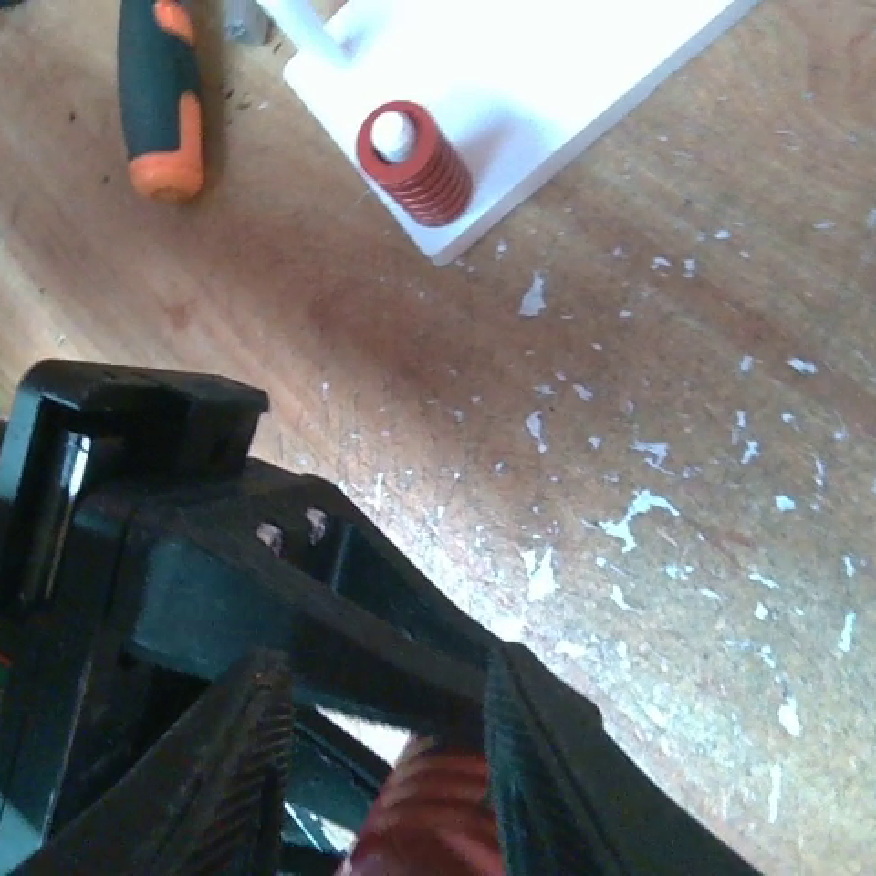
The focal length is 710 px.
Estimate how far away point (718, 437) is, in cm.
26.1
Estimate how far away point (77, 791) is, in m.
0.112
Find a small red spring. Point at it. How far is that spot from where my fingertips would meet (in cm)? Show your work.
Where the fingertips would meet: pixel (389, 678), depth ≈ 9.6 cm
Small red spring: pixel (431, 183), depth ≈ 25.2 cm
Forward = object depth - fingertip depth = 25.2 - 9.6 = 15.6 cm
Right of the fingertips ≈ 1.6 cm
Down from the fingertips ≈ -12.2 cm
Distance = √(forward² + right² + down²) = √(15.6² + 1.6² + (-12.2)²) = 19.9 cm
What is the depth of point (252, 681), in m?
0.080
